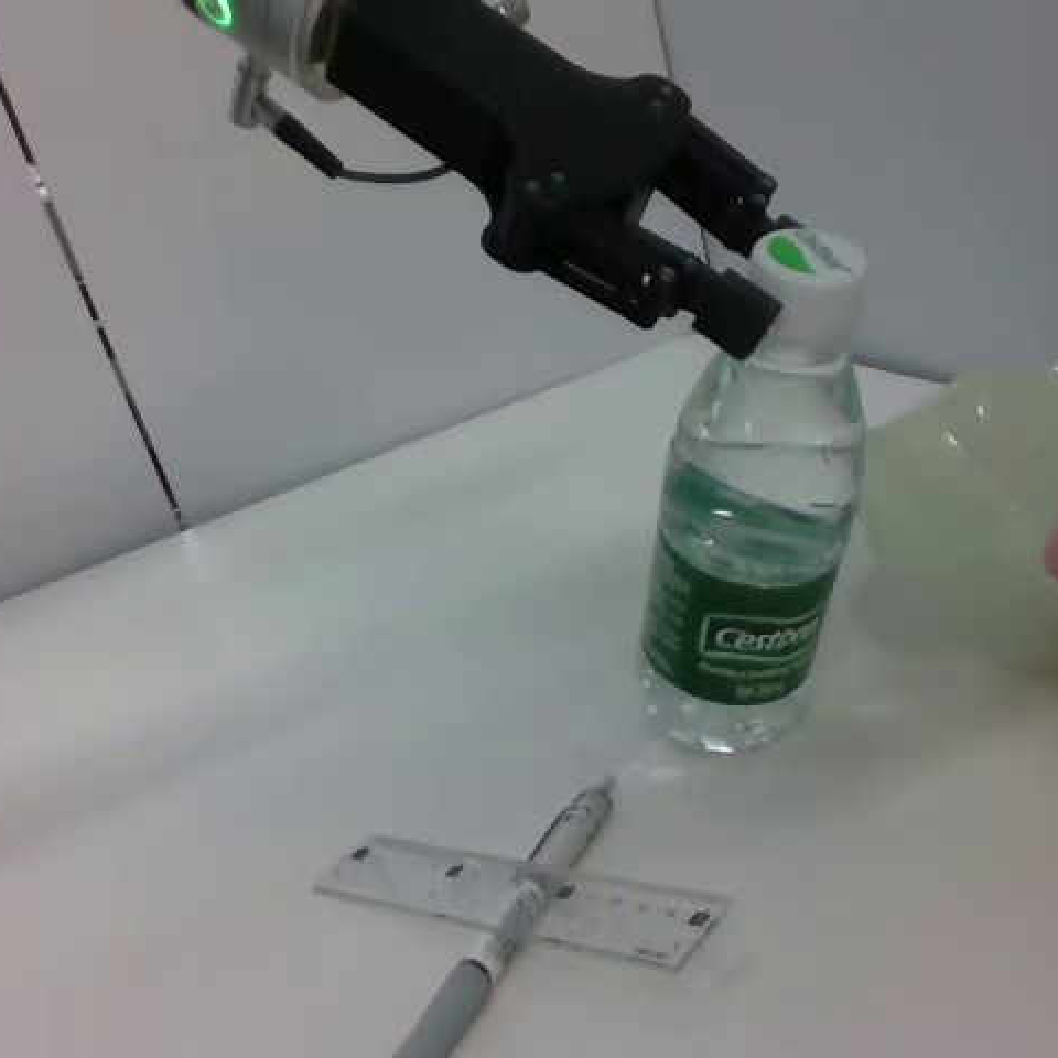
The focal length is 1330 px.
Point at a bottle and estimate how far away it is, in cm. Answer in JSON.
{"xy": [765, 461], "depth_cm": 38.1}
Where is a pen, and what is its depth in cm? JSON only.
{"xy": [461, 997], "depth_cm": 36.9}
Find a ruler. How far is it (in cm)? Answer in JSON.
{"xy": [600, 915], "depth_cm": 38.9}
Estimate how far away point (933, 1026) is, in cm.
32.8
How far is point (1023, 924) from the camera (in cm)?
35.1
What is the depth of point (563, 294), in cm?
90.4
